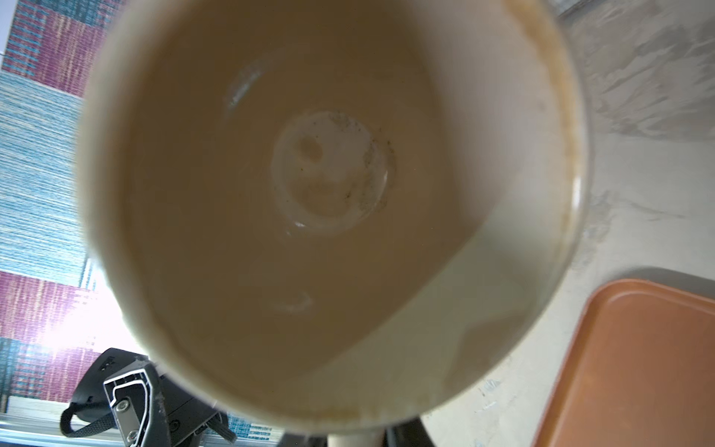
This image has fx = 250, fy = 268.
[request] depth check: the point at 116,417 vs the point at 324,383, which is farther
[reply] The point at 116,417.
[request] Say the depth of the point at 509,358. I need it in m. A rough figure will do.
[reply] ~0.30 meters.
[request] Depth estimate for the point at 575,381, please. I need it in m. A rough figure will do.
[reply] ~0.23 meters.
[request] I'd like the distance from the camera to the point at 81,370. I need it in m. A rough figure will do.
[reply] ~0.61 meters.
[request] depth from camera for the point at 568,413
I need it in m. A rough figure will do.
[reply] ~0.23 meters.
